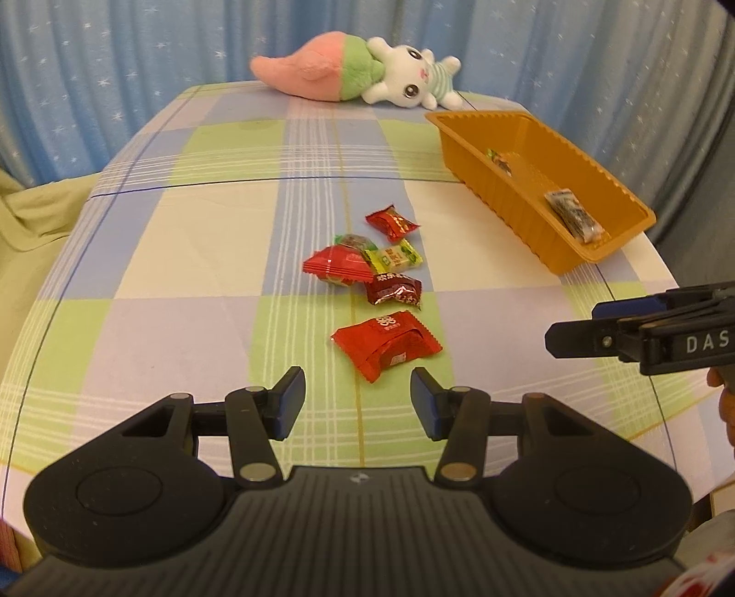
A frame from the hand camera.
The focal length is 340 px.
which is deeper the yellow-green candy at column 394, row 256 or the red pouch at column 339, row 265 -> The yellow-green candy.
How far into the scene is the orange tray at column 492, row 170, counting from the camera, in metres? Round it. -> Approximately 0.32 m.
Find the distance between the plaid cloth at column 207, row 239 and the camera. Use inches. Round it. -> Approximately 12 in.
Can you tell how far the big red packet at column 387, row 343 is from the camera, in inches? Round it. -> Approximately 9 in.
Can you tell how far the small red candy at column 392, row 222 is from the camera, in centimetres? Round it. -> Approximately 32 cm.
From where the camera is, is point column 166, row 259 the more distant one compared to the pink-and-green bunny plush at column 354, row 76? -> No.
